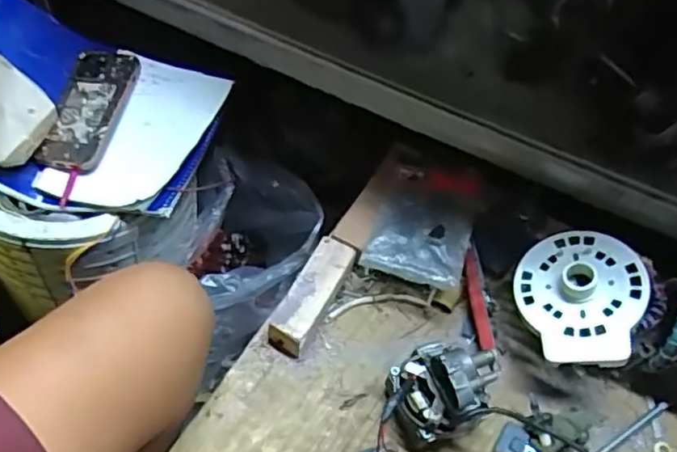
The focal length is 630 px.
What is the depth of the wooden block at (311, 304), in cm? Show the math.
Edge pixels: (342, 242), (276, 350)
Real size ≈ 13.0 cm
Size in the image = sqrt((342 - 276)^2 + (350 - 242)^2) = 127 px
Depth = focal length * real size / size in the image = 630 * 13.0 / 127 = 64.5 cm
